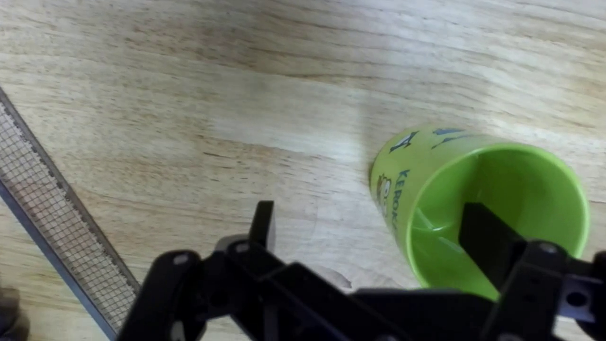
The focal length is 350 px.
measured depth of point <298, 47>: 23.2 cm
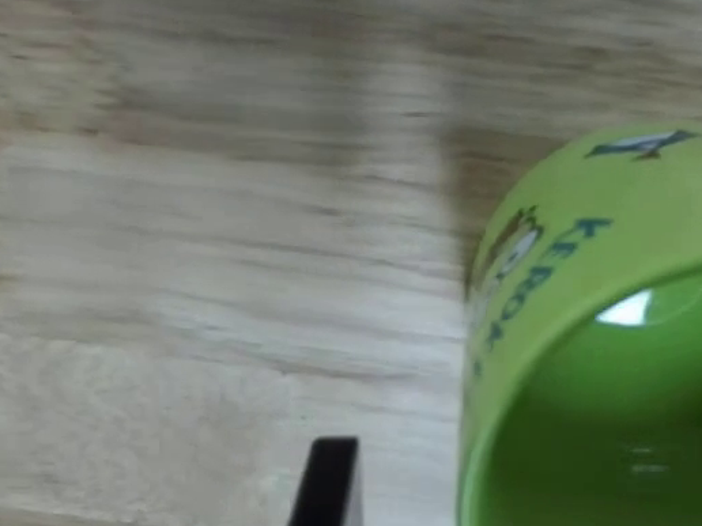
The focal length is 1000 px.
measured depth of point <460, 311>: 23.6 cm
